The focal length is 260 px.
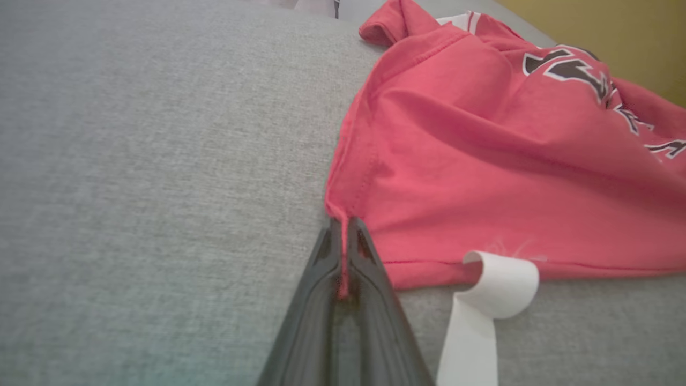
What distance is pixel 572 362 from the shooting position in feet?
0.303

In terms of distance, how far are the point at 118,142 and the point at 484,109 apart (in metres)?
0.178

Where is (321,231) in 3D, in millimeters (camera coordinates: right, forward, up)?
(-8, 94, -10)

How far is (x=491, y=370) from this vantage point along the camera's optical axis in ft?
0.279

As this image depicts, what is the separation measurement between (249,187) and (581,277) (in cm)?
15.1

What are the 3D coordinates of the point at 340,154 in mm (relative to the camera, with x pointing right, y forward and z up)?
(-1, 118, 23)

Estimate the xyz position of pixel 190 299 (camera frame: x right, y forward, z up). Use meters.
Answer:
(-0.046, 0.077, -0.029)

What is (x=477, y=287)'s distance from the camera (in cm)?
8.8

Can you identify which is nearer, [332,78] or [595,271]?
[595,271]

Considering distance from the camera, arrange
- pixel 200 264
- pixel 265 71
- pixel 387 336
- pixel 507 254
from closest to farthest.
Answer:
1. pixel 387 336
2. pixel 200 264
3. pixel 507 254
4. pixel 265 71

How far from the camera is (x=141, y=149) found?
10.3 centimetres

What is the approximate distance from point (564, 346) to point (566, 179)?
85 mm

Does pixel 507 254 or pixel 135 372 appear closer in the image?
pixel 135 372

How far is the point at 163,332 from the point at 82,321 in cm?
2.2

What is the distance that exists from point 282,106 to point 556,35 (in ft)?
3.308

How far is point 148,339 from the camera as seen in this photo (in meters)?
0.070

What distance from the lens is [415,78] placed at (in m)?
0.153

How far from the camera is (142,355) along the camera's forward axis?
6.8 centimetres

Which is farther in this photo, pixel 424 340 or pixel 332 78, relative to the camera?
pixel 332 78

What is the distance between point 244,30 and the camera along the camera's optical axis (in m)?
0.191

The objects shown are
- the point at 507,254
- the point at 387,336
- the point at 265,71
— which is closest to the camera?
the point at 387,336

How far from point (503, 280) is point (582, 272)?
0.058 meters

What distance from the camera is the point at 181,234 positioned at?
88 millimetres
